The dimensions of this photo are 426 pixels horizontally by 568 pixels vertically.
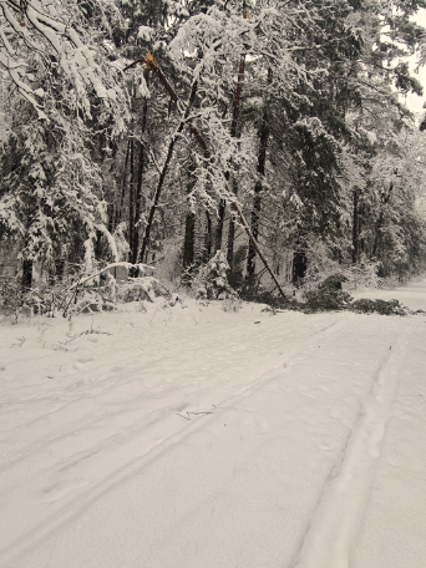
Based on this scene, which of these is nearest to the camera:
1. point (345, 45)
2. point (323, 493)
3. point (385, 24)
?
point (323, 493)

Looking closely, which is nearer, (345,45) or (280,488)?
(280,488)

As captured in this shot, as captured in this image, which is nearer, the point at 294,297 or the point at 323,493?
the point at 323,493

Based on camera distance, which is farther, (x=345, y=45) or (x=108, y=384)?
(x=345, y=45)

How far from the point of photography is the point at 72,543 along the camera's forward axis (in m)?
1.81

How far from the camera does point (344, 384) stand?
407 cm

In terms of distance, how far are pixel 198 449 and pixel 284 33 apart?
10.4m

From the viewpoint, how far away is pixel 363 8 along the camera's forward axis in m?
13.2

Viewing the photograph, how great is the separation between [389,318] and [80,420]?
9.18 m

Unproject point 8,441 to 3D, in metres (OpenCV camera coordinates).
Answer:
(-1.45, 1.09, 2.64)

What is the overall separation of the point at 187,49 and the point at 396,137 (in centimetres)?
1377

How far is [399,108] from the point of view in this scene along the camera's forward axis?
14.5 meters

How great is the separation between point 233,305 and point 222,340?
3413 mm

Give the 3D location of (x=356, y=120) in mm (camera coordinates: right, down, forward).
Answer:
(7363, -8432, 16788)

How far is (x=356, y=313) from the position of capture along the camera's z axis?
1069cm

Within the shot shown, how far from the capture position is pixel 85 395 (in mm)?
3496

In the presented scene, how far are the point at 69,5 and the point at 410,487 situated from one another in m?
7.26

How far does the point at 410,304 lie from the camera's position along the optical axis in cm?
1401

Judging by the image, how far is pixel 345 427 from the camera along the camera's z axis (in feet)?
9.92

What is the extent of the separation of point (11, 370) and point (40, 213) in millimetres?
3765

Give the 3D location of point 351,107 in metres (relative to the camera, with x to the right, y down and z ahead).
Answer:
(6.54, -8.34, 15.38)

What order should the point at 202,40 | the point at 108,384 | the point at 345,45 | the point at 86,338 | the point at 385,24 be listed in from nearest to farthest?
the point at 108,384
the point at 86,338
the point at 202,40
the point at 345,45
the point at 385,24

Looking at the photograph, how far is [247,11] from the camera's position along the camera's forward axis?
9175 millimetres
